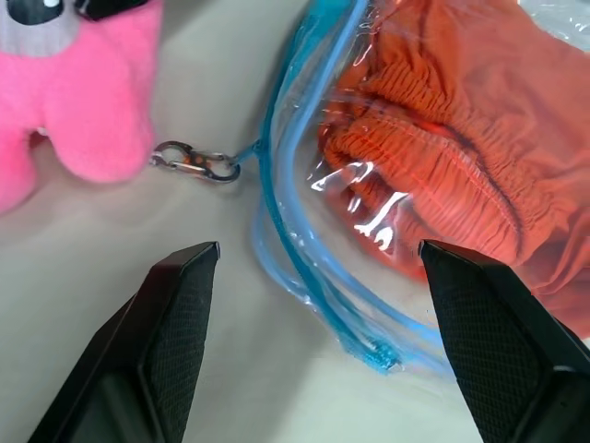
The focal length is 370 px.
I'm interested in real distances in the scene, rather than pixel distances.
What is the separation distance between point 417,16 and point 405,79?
39mm

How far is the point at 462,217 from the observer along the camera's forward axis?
5.90 inches

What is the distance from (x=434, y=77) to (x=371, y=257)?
0.087m

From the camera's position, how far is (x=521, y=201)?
0.500 ft

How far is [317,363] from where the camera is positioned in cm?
13.0

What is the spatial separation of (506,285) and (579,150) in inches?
5.69

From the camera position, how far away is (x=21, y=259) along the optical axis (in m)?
0.113

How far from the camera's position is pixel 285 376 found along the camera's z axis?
126 mm

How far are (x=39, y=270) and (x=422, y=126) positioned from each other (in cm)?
15.3

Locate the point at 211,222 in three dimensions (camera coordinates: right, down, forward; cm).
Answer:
(-2.9, 0.1, 13.5)

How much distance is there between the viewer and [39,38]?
0.094 metres

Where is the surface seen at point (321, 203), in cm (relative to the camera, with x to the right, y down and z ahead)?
(1.3, -0.7, 15.1)

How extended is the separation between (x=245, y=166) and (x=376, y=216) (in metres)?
0.058

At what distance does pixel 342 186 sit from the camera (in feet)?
0.501

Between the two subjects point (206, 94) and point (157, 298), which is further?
point (206, 94)

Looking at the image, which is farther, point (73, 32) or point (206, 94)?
point (206, 94)

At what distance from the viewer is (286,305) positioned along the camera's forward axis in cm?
13.3

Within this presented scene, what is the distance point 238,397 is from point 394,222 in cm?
8.9

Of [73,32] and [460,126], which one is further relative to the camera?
[460,126]

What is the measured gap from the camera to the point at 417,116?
0.516 ft

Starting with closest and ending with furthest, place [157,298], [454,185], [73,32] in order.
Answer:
[157,298], [73,32], [454,185]

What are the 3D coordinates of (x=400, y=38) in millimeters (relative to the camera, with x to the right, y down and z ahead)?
(52, -86, 170)

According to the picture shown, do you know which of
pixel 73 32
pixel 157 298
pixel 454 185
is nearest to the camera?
pixel 157 298
